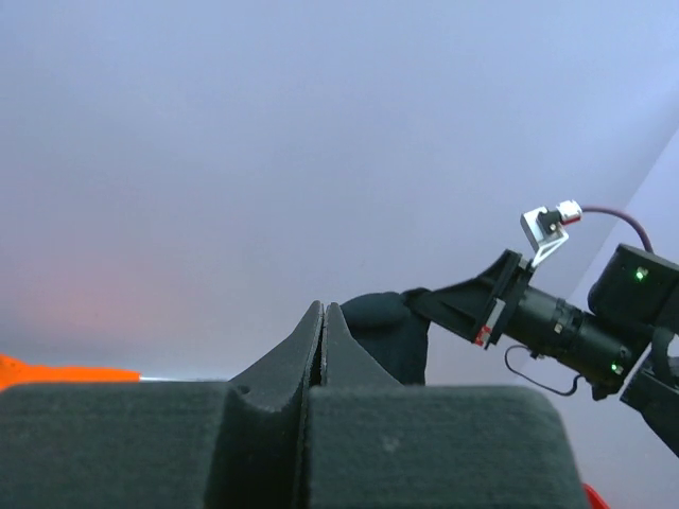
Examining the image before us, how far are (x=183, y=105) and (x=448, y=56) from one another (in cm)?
41.3

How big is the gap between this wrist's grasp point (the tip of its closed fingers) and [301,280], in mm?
636

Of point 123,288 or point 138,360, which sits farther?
point 138,360

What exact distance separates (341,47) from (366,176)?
205 millimetres

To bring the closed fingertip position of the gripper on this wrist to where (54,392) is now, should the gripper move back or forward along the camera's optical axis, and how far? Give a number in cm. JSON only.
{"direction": "back", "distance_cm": 11.5}

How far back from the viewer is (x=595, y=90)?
74.6 cm

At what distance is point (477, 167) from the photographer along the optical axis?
75.8 cm

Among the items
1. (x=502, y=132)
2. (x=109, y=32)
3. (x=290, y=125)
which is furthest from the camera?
(x=502, y=132)

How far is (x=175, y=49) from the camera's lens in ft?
1.833

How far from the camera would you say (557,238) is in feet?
1.377

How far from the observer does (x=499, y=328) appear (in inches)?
15.62

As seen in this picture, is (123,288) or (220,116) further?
(123,288)

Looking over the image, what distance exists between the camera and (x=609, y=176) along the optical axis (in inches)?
33.32

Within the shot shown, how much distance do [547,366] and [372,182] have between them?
26.19 inches

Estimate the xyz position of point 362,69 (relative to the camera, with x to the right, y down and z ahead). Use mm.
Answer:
(31, -290, 630)

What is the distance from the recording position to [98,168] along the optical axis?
1.990 ft

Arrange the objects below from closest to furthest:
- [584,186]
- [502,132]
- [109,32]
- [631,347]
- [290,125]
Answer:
[631,347] < [109,32] < [290,125] < [502,132] < [584,186]

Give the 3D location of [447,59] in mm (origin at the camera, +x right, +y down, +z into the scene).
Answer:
(166, -317, 654)

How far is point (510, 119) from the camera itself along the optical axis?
730 mm

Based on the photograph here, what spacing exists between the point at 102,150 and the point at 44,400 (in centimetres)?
67.1

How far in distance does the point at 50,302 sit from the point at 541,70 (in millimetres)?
916

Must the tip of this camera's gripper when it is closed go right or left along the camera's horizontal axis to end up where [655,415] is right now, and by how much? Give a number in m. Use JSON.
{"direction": "right", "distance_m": 0.261}

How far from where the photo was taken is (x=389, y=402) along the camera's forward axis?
3.3 cm

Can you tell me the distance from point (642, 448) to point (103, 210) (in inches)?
41.47

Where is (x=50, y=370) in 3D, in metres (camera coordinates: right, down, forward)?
(-0.473, 0.180, 0.666)

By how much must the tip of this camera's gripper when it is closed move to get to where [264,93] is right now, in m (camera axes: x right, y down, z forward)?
(-0.109, -0.265, 0.464)
